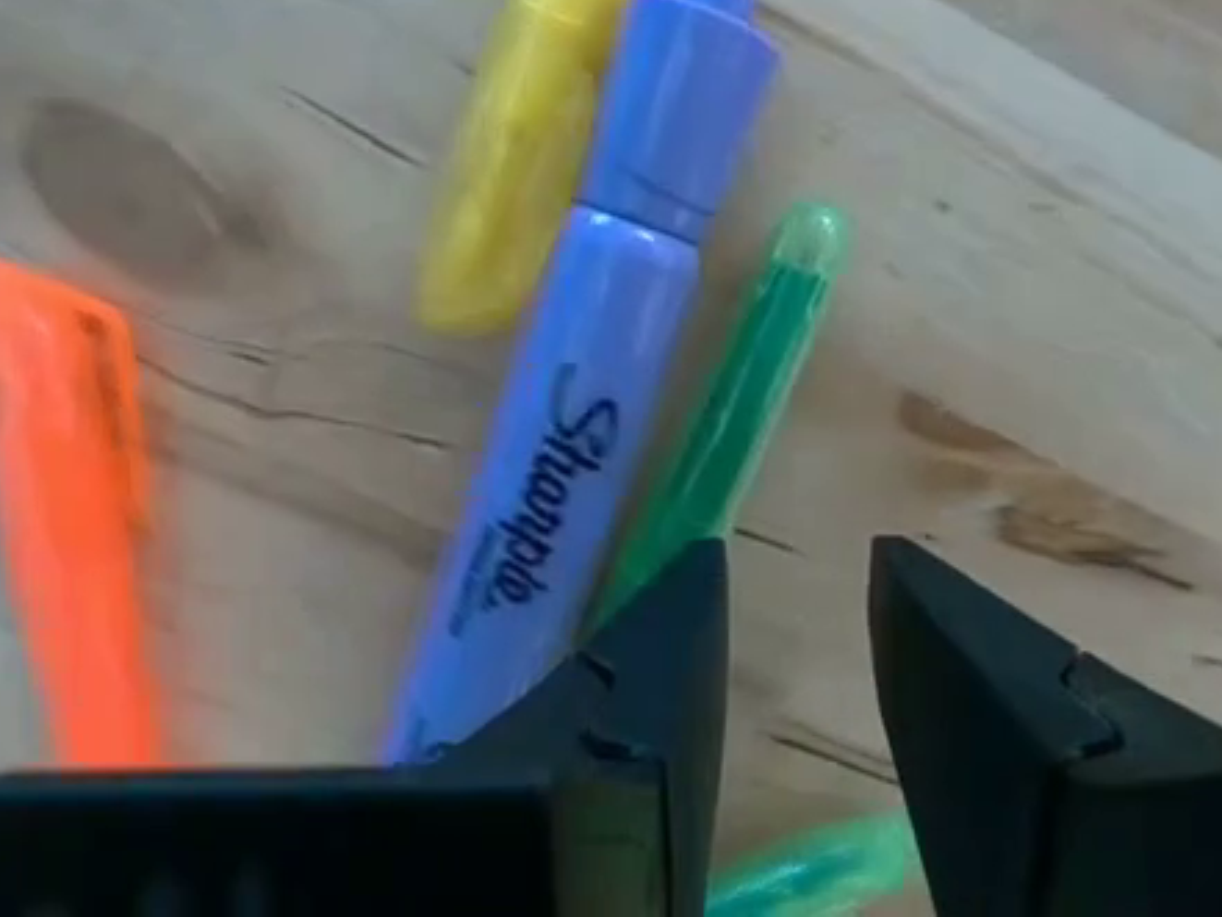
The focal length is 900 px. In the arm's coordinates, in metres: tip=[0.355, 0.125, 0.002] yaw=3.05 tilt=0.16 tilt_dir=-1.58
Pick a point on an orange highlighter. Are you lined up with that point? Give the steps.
Orange highlighter: at (54, 358)
Spot straight below the gripper: (800, 542)
Offset right in the image ≈ -0.087 m
Offset up in the image ≈ 0.027 m
Image right, in the arm's axes = (cos(yaw), sin(yaw)) = (cos(3.05), sin(3.05)) = (-0.996, 0.091)
Image up, in the arm's axes = (-sin(yaw), cos(yaw)) = (-0.091, -0.996)
Move = offset right × image right + offset up × image up = -0.087 × (-0.996, 0.091) + 0.027 × (-0.091, -0.996) = (0.084, -0.035) m
Goal = tip + move = (0.355, 0.125) + (0.084, -0.035) = (0.439, 0.090) m
Distance to move = √(0.084² + (-0.035)²) = 0.091 m
Lined up (within 0.02 m)? 0.091 ≥ 0.02, so no
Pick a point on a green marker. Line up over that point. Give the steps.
Green marker: at (707, 477)
Spot straight below the gripper: (800, 542)
Offset right in the image ≈ -0.012 m
Offset up in the image ≈ 0.011 m
Image right, in the arm's axes = (cos(yaw), sin(yaw)) = (cos(3.05), sin(3.05)) = (-0.996, 0.091)
Image up, in the arm's axes = (-sin(yaw), cos(yaw)) = (-0.091, -0.996)
Move = offset right × image right + offset up × image up = -0.012 × (-0.996, 0.091) + 0.011 × (-0.091, -0.996) = (0.011, -0.012) m
Goal = tip + move = (0.355, 0.125) + (0.011, -0.012) = (0.366, 0.113) m
Distance to move = √(0.011² + (-0.012)²) = 0.016 m
Lined up to begin with (within 0.02 m)? 0.016 < 0.02, so yes
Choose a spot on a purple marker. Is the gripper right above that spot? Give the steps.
Purple marker: at (694, 67)
Spot straight below the gripper: (800, 542)
Offset right in the image ≈ -0.013 m
Offset up in the image ≈ 0.059 m
Image right, in the arm's axes = (cos(yaw), sin(yaw)) = (cos(3.05), sin(3.05)) = (-0.996, 0.091)
Image up, in the arm's axes = (-sin(yaw), cos(yaw)) = (-0.091, -0.996)
Move = offset right × image right + offset up × image up = -0.013 × (-0.996, 0.091) + 0.059 × (-0.091, -0.996) = (0.008, -0.060) m
Goal = tip + move = (0.355, 0.125) + (0.008, -0.060) = (0.363, 0.065) m
Distance to move = √(0.008² + (-0.060)²) = 0.061 m
Lined up (within 0.02 m)? 0.061 ≥ 0.02, so no
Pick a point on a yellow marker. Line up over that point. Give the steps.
Yellow marker: at (527, 117)
Spot straight below the gripper: (800, 542)
Offset right in the image ≈ -0.033 m
Offset up in the image ≈ 0.054 m
Image right, in the arm's axes = (cos(yaw), sin(yaw)) = (cos(3.05), sin(3.05)) = (-0.996, 0.091)
Image up, in the arm's axes = (-sin(yaw), cos(yaw)) = (-0.091, -0.996)
Move = offset right × image right + offset up × image up = -0.033 × (-0.996, 0.091) + 0.054 × (-0.091, -0.996) = (0.028, -0.057) m
Goal = tip + move = (0.355, 0.125) + (0.028, -0.057) = (0.383, 0.068) m
Distance to move = √(0.028² + (-0.057)²) = 0.064 m
Lined up to begin with (within 0.02 m)? 0.064 ≥ 0.02, so no
